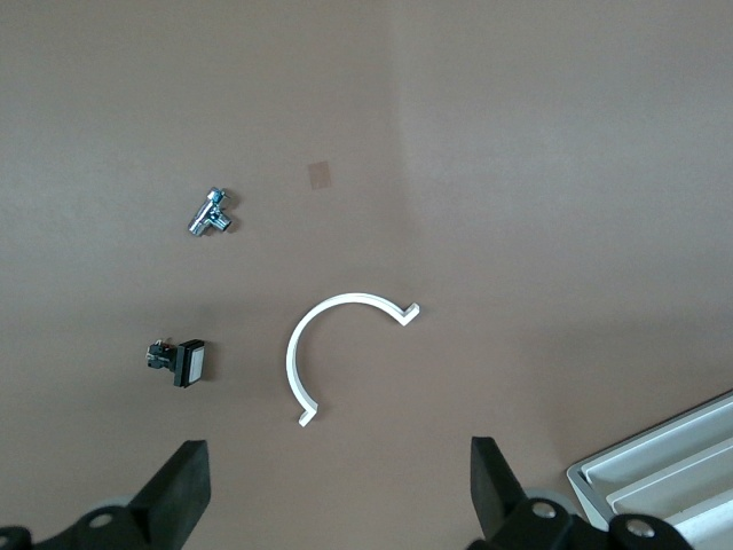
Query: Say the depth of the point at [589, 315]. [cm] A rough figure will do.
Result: 54 cm
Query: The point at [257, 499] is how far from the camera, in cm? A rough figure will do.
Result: 56 cm
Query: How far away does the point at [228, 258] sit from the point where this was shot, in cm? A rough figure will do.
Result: 53 cm
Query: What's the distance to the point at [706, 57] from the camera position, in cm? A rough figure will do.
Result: 51 cm
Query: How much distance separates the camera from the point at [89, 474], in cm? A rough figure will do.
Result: 55 cm
